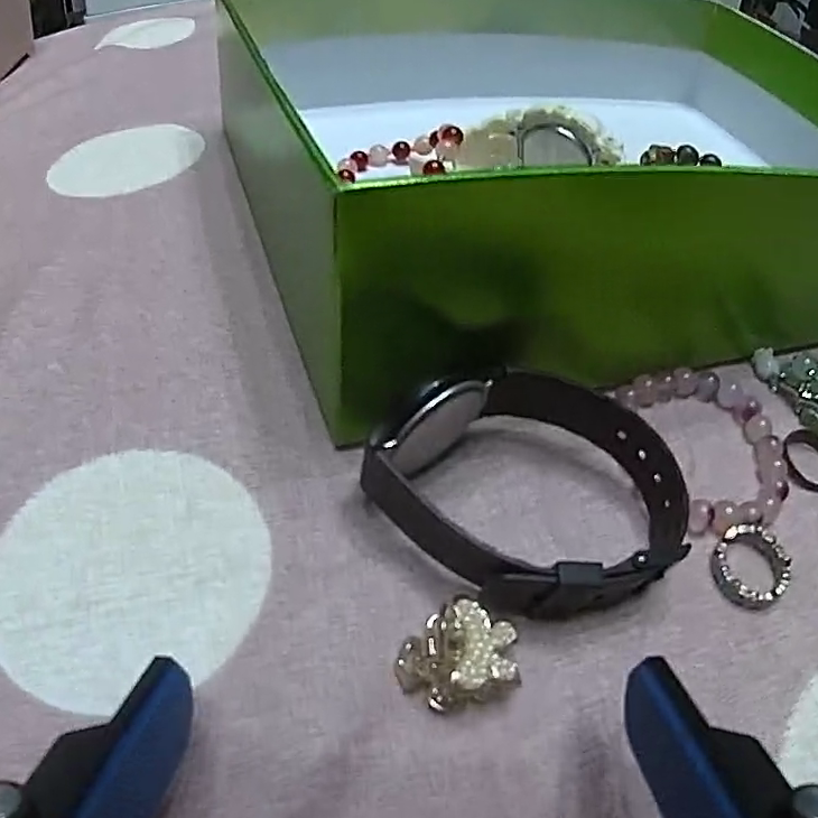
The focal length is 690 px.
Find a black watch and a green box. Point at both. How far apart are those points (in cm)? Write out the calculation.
Black watch: pixel (546, 593), depth: about 14.2 cm
Green box: pixel (595, 275), depth: about 15.2 cm
Offset in the image plane: about 7.3 cm
Depth offset = 15.2 - 14.2 = 1.0 cm
Distance = sqrt(offset in the image plane^2 + depth offset^2) = sqrt(7.3^2 + 1.0^2) = 7.4 cm
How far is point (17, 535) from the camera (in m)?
0.15
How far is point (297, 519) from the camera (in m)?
0.16
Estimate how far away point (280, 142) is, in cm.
14.8
